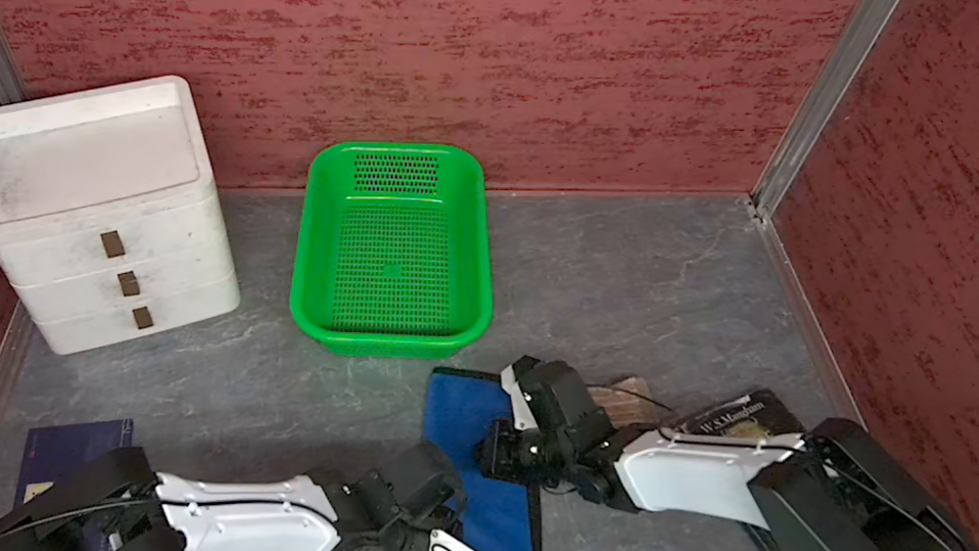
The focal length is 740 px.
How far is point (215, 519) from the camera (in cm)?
51.1
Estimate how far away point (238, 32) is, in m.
1.033
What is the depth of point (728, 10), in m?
1.011
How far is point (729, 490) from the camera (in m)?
0.562
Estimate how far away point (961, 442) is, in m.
0.861
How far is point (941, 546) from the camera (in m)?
0.471
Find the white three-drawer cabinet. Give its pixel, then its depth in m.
(101, 204), 0.880 m
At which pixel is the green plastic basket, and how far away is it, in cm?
(392, 244), 115.2 cm
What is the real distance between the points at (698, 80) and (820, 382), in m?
0.464
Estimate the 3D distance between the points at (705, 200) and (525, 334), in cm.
42.9
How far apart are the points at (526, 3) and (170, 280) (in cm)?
60.1
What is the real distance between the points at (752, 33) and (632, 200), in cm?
31.1
